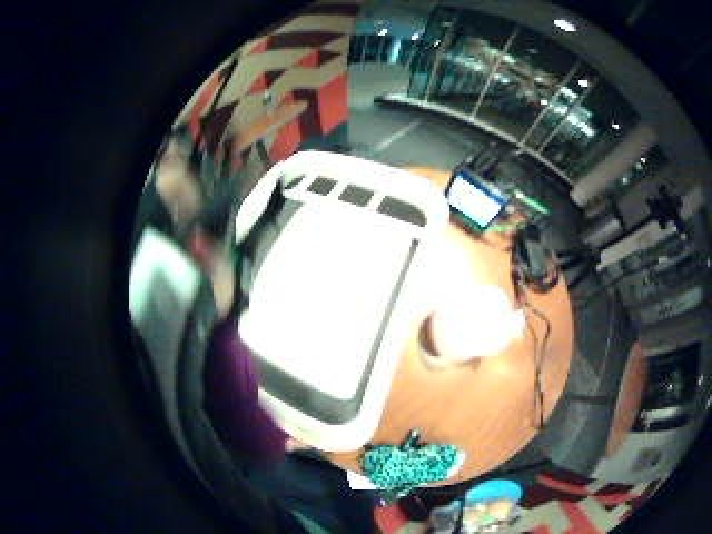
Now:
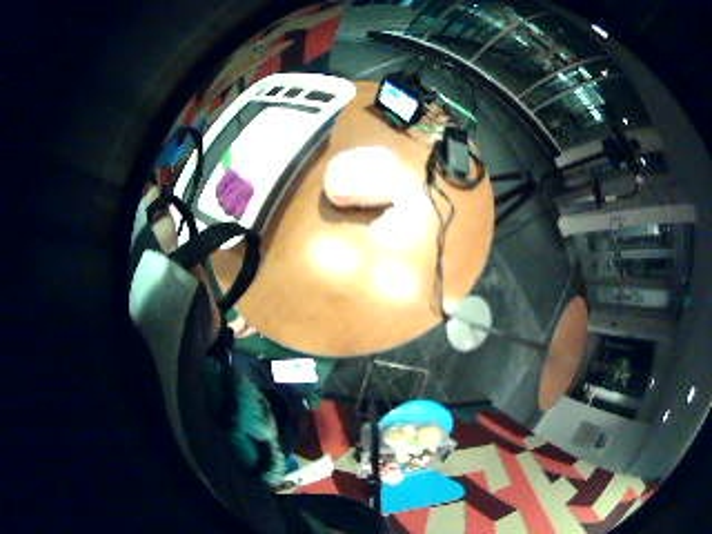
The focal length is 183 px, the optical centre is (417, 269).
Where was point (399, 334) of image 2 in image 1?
[503, 454]
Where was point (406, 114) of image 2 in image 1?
[485, 219]
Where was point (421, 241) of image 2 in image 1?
[521, 368]
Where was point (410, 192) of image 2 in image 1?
[505, 318]
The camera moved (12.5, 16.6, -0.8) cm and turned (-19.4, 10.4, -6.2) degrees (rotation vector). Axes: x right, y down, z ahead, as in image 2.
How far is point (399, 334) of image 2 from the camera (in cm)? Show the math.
In image 1: (503, 454)
Lens distortion: too large to triangulate
Depth by eye ~ 36.1 cm
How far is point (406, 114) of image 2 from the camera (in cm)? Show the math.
In image 1: (485, 219)
Lens distortion: too large to triangulate
Depth by eye ~ 35.1 cm
